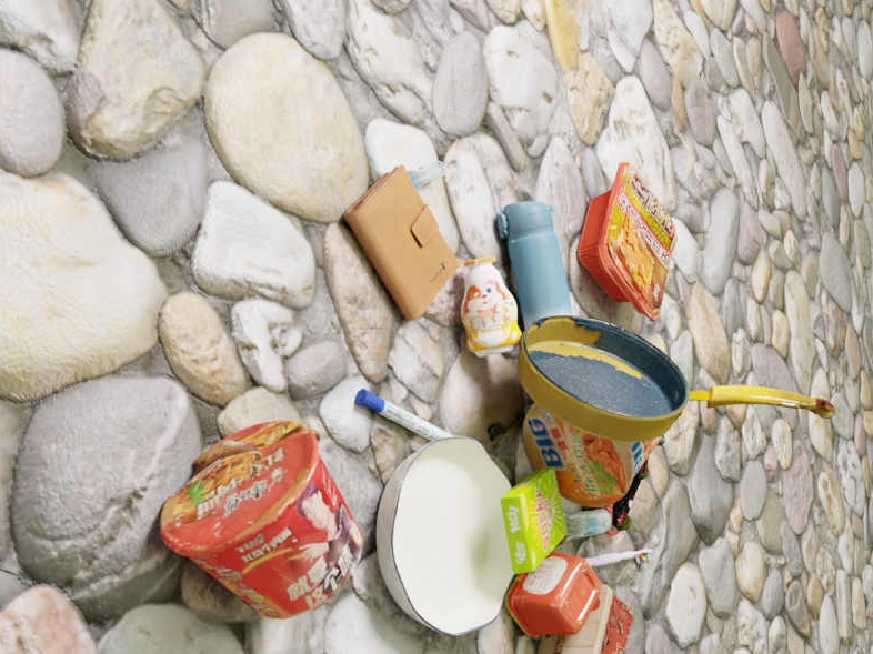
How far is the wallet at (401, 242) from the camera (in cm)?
106.7
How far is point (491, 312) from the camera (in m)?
1.114
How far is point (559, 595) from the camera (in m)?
1.123
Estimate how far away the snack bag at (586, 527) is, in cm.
127.1
